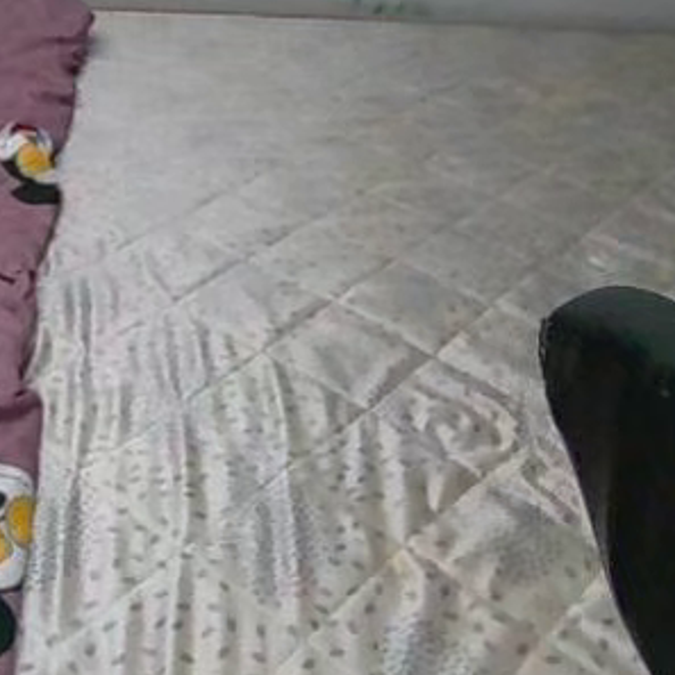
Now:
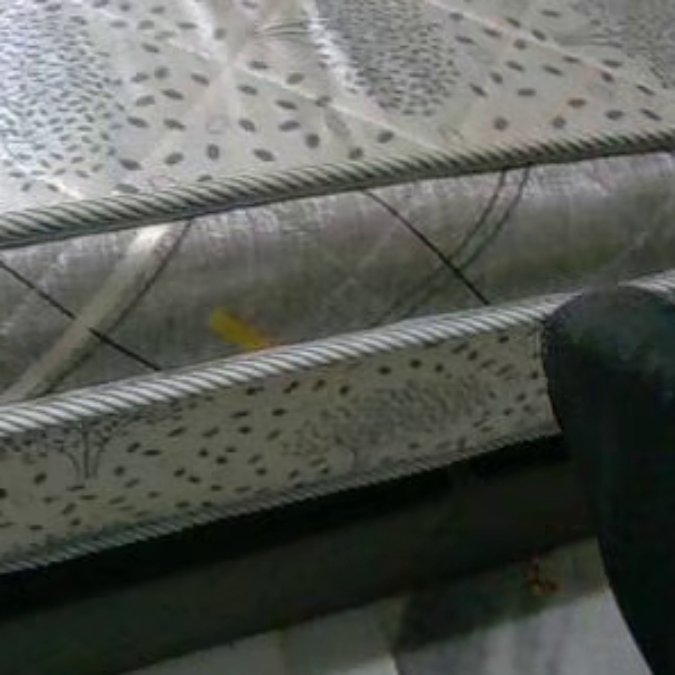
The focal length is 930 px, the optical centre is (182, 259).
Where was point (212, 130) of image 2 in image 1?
out of view
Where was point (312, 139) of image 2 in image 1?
out of view
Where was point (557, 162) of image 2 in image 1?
out of view
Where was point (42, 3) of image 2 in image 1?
out of view
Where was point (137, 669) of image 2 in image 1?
out of view
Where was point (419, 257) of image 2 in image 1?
out of view
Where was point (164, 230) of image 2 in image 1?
out of view
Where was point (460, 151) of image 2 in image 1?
out of view
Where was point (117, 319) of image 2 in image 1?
out of view
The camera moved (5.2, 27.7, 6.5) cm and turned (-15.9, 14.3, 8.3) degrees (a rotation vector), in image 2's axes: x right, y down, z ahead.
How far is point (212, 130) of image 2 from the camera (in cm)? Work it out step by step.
Same point in image 1: out of view, so can't triangulate
Depth by eye ~ 36.0 cm
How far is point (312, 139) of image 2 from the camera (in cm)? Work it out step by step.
Same point in image 1: out of view, so can't triangulate
Depth by eye ~ 36.3 cm
